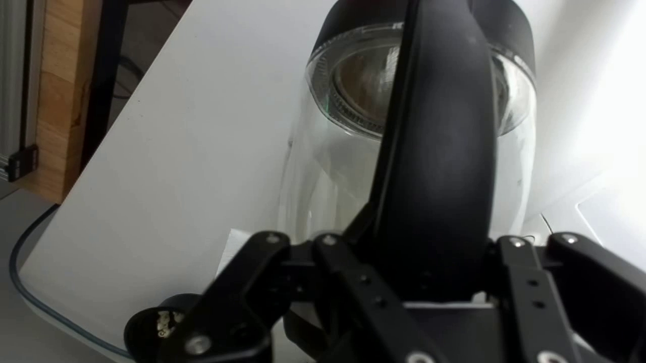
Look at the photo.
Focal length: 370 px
distance from camera to point [45, 177] ... 18.5 inches
estimated depth of point [201, 82] ... 15.6 inches
straight-line distance point [280, 28] to point [568, 201] ... 13.7 inches
nearest to cam (point [132, 225]|point [94, 53]) ... point [94, 53]
Distance (point [45, 177], point [132, 225]) ... 4.7 inches
measured distance point [201, 82] to point [599, 138] ... 16.3 inches
depth reading for point [280, 28] ... 14.2 inches
distance camera to point [568, 201] ... 15.5 inches
